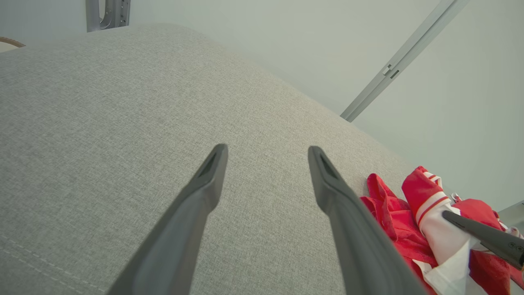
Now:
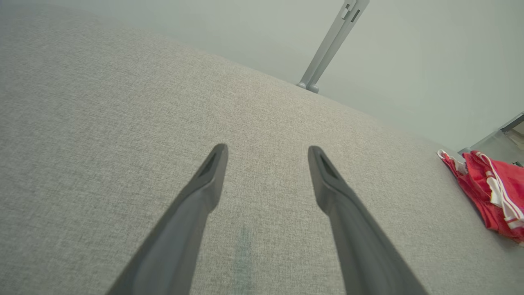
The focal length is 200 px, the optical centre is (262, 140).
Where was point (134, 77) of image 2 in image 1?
[249, 85]
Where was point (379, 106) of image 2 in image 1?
[405, 154]
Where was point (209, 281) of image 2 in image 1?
[295, 195]
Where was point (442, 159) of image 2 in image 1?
[454, 200]
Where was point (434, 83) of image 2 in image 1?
[460, 143]
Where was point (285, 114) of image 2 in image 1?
[335, 130]
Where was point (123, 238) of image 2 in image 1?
[255, 161]
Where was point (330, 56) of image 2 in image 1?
[368, 102]
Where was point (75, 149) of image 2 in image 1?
[229, 114]
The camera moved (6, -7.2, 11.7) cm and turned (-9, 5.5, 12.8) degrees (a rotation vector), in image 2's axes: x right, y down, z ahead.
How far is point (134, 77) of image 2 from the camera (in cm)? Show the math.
Same point in image 1: (249, 85)
Lens distortion: small
Without the rotation = (249, 85) rotated by (9, -5.5, -12.8) degrees = (212, 55)
Disparity in x = 212 − 134 = 78 px
Pixels from centre = 212 − 262 = -50 px
Depth = (focal length × move right − pixels from centre × move ahead) / disparity = (200 × 6 − (-50) × 11.7) / 78 = (1200 − (-585)) / 78 = 1785 / 78 = 22.9 cm
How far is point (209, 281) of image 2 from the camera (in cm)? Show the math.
Same point in image 1: (295, 195)
Lens distortion: small
Without the rotation = (295, 195) rotated by (9, -5.5, -12.8) degrees = (282, 156)
Disparity in y = 156 − 281 = -125 px
Pixels from centre = 156 − 140 = 16 px
Depth = (focal length × move down − pixels from centre × move ahead) / disparity = (200 × (-7.2) − 16 × 11.7) / (-125) = (-1440 − 187.2) / (-125) = -1627.2 / (-125) = 13.0 cm
